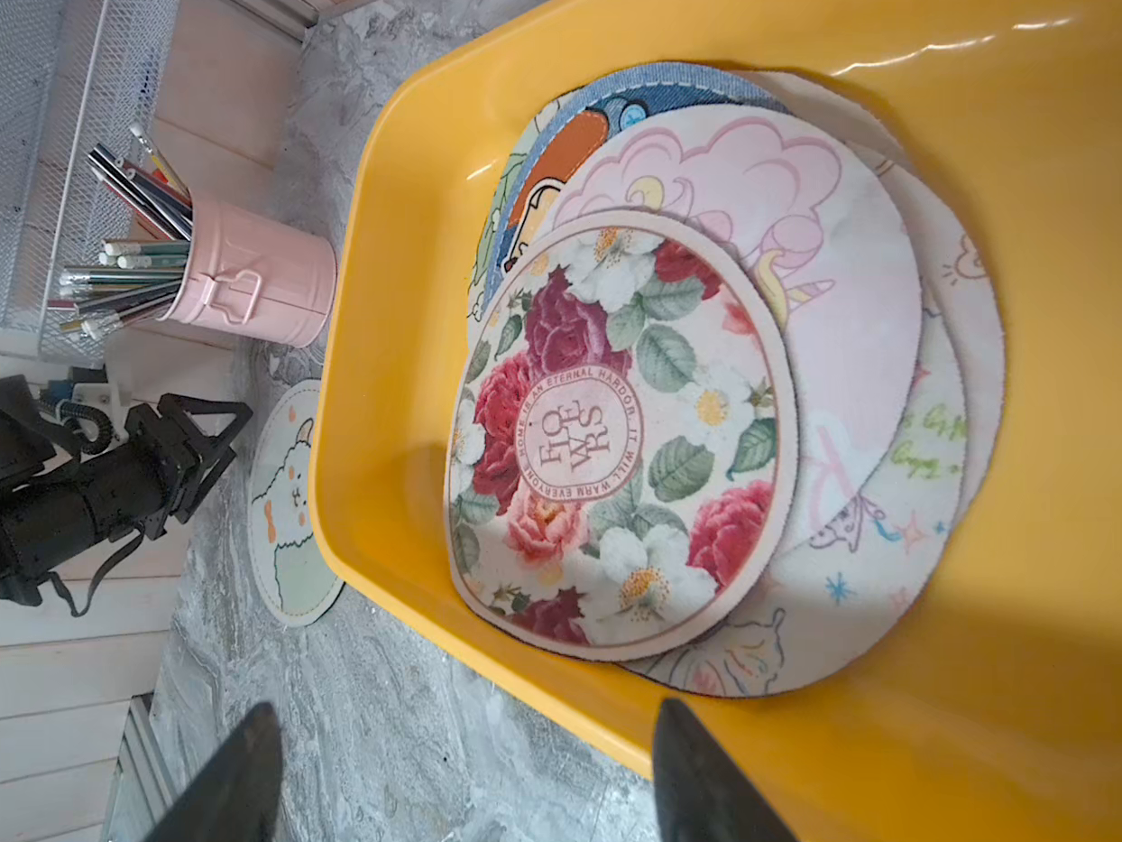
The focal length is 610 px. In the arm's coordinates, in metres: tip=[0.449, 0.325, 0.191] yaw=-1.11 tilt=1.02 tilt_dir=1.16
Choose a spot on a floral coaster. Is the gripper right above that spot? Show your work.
Floral coaster: at (623, 427)
Spot straight below the gripper: (821, 646)
Error right in the picture ≈ -0.062 m
Error up in the picture ≈ 0.075 m
Picture right, in the arm's axes = (cos(yaw), sin(yaw)) = (cos(-1.11), sin(-1.11)) = (0.445, -0.896)
Picture up, in the arm's axes = (-sin(yaw), cos(yaw)) = (0.896, 0.445)
Move = error right · picture right + error up · picture up = -0.062 · (0.445, -0.896) + 0.075 · (0.896, 0.445) = (0.040, 0.089) m
Goal = tip + move = (0.449, 0.325) + (0.040, 0.089) = (0.489, 0.414) m
Distance to move = √(0.040² + 0.089²) = 0.098 m
Lined up (within 0.02 m)? 0.098 ≥ 0.02, so no
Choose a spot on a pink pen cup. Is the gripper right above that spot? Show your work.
Pink pen cup: at (262, 272)
Spot straight below the gripper: (821, 646)
Error right in the picture ≈ -0.337 m
Error up in the picture ≈ 0.218 m
Picture right, in the arm's axes = (cos(yaw), sin(yaw)) = (cos(-1.11), sin(-1.11)) = (0.445, -0.896)
Picture up, in the arm's axes = (-sin(yaw), cos(yaw)) = (0.896, 0.445)
Move = error right · picture right + error up · picture up = -0.337 · (0.445, -0.896) + 0.218 · (0.896, 0.445) = (0.045, 0.399) m
Goal = tip + move = (0.449, 0.325) + (0.045, 0.399) = (0.494, 0.724) m
Distance to move = √(0.045² + 0.399²) = 0.402 m
Lined up (within 0.02 m)? 0.402 ≥ 0.02, so no
